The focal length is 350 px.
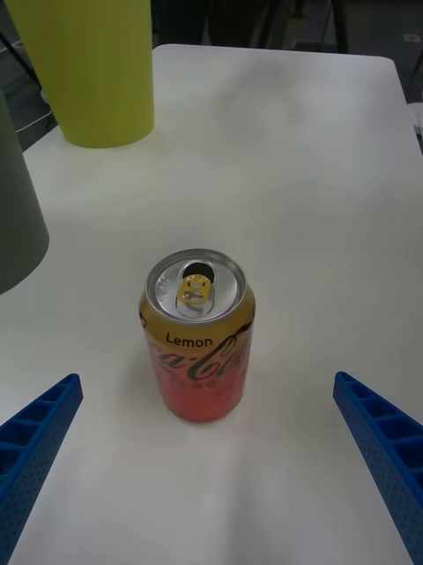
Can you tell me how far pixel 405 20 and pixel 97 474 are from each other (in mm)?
5549

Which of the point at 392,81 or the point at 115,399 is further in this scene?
the point at 392,81

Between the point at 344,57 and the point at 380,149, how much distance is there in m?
0.467

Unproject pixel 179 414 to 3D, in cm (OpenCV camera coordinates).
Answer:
(-2.3, 9.6, 25.4)

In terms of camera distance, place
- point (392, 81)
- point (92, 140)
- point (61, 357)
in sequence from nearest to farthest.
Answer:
point (61, 357) → point (92, 140) → point (392, 81)

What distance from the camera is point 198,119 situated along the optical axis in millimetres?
618

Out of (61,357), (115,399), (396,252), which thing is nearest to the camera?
(115,399)

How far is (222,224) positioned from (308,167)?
0.185 metres

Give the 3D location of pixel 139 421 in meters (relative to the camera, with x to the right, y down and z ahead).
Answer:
(-0.053, 0.104, 0.262)

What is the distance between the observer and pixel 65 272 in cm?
36.6

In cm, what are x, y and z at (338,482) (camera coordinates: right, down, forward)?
(8.8, 13.5, 23.4)

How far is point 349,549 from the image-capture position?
0.689 ft

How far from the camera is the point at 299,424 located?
0.260 m

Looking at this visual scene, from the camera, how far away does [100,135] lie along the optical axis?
53.6 centimetres

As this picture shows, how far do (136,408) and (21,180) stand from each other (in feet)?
0.788

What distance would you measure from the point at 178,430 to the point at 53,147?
501 millimetres

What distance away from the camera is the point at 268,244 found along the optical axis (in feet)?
1.293

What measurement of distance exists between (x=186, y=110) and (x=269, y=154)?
21.7 centimetres

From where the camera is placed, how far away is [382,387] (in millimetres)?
280

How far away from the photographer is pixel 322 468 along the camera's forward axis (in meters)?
0.240

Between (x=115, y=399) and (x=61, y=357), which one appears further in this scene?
(x=61, y=357)

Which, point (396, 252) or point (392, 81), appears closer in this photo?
point (396, 252)

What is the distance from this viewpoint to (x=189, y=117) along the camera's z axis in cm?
62.4
